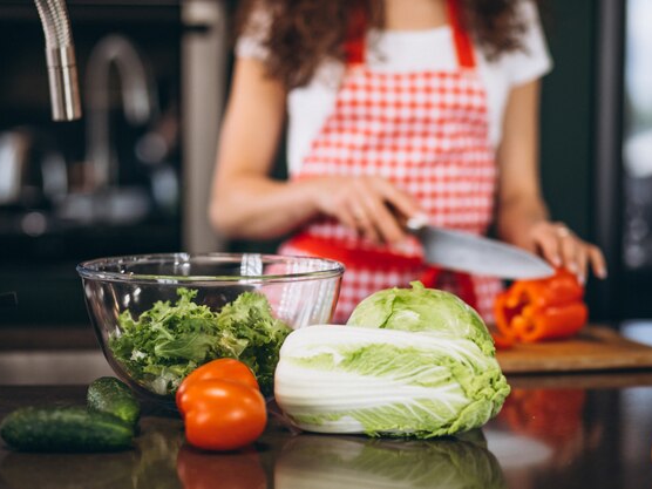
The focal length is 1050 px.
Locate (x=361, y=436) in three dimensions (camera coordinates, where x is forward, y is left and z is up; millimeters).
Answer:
(1089, -37, -200)

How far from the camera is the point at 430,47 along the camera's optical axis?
2.32m

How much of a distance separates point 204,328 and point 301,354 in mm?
118

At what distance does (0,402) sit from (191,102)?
2.06 metres

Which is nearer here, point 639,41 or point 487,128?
point 487,128

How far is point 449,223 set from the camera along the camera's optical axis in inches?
90.9

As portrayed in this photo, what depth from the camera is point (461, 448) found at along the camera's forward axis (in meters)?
1.08

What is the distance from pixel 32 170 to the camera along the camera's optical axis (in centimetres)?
355

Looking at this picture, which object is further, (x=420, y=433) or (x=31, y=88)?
(x=31, y=88)

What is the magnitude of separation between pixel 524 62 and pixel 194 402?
1628 mm

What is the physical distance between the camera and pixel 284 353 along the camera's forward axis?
3.55 ft

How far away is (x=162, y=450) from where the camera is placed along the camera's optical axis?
104 cm

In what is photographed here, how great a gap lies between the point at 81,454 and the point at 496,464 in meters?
0.41

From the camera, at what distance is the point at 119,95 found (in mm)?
3673

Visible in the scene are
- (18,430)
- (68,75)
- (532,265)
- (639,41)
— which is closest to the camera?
(18,430)

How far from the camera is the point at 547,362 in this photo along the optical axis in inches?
63.6

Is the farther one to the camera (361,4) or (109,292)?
(361,4)

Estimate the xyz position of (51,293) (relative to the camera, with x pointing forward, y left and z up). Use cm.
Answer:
(312, 82, -15)

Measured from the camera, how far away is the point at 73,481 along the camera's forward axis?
938 mm

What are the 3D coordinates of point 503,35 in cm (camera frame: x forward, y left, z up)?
(234, -40, 46)

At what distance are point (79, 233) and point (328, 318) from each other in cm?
213

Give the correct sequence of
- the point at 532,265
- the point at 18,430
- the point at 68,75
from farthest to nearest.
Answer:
the point at 532,265
the point at 68,75
the point at 18,430

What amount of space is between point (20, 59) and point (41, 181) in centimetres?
43
